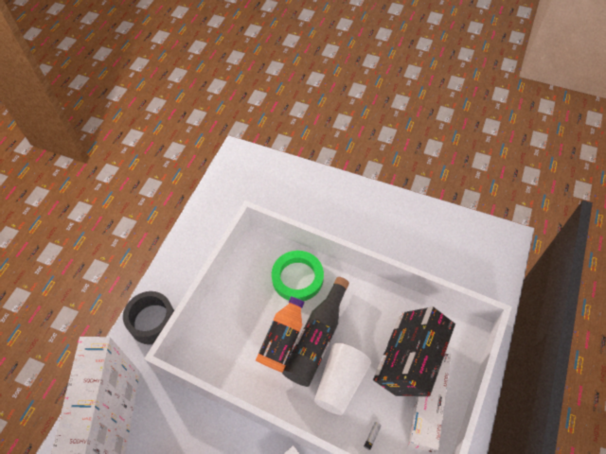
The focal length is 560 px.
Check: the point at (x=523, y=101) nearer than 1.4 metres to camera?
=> No
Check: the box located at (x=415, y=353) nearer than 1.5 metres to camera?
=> Yes
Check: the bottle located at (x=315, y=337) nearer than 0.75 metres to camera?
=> No
